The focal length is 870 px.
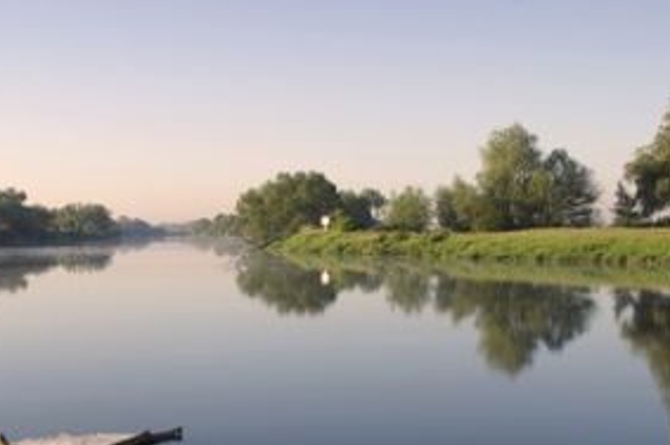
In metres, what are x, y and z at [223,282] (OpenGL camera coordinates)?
(-7.14, -3.88, -54.94)

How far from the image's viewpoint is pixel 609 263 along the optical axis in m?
69.8

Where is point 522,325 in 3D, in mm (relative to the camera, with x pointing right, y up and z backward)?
(6197, -3547, -30175)

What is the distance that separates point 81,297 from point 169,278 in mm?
19041

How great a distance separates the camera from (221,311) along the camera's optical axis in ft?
117

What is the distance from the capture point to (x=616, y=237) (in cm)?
7456

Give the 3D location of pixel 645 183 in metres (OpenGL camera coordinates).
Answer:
(27.28, 3.13, -83.03)

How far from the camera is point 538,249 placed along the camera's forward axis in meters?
75.9

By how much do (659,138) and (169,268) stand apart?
46.2 meters

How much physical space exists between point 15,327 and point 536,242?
5633 cm

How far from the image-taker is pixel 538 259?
75.0 metres

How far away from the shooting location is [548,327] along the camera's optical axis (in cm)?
2953

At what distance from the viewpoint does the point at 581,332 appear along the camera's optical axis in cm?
2839

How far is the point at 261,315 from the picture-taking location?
33782mm

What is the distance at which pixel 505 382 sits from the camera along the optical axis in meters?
19.4

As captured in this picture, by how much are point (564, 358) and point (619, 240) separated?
53588mm
